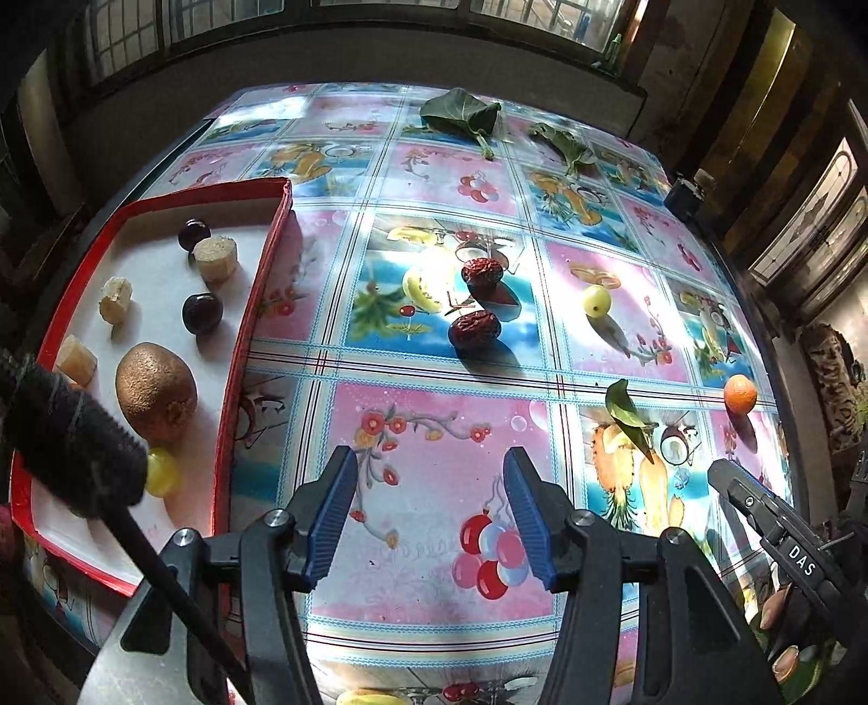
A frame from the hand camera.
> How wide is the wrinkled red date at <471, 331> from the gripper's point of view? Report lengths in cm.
2.1 centimetres.
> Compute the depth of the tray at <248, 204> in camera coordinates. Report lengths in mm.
227 millimetres.
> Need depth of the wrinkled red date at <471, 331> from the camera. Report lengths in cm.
18.6 centimetres.
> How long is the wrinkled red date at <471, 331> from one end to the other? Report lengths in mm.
31 millimetres.
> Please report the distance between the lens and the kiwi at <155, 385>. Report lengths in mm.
118 millimetres.
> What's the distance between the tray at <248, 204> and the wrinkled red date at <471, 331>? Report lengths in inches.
8.5 inches.
